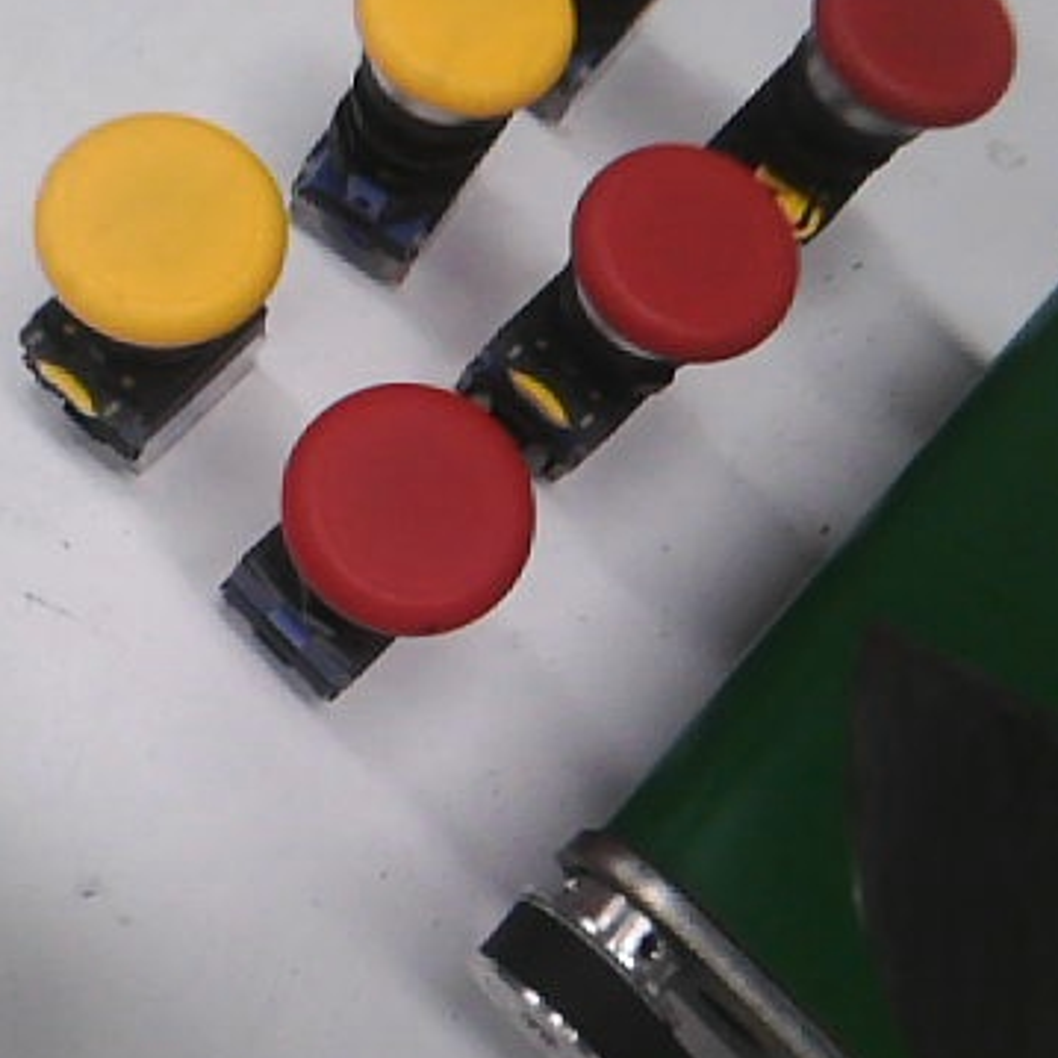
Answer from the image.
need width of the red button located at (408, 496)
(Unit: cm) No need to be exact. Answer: 4 centimetres
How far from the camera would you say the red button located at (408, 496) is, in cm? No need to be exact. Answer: 21 centimetres
